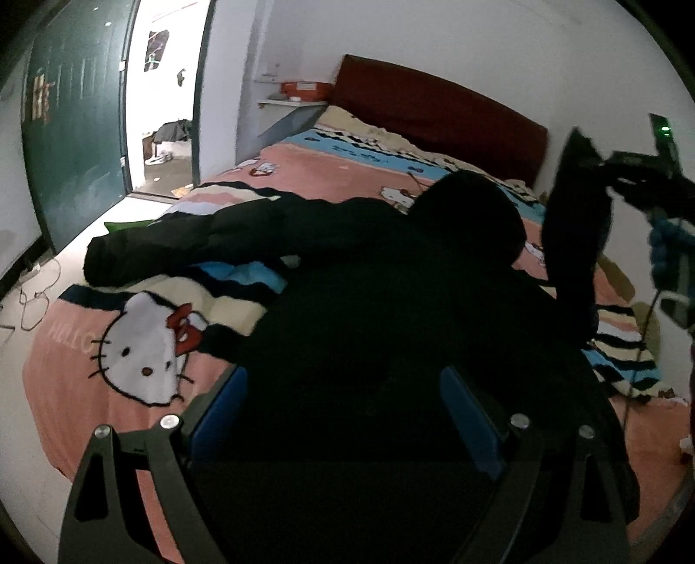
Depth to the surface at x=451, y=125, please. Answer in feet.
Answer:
Approximately 4.3 feet.
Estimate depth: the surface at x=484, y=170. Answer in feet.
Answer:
Approximately 4.7 feet.
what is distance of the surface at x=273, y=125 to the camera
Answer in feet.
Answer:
Approximately 4.0 feet.
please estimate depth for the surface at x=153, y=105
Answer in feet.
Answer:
Approximately 5.2 feet.
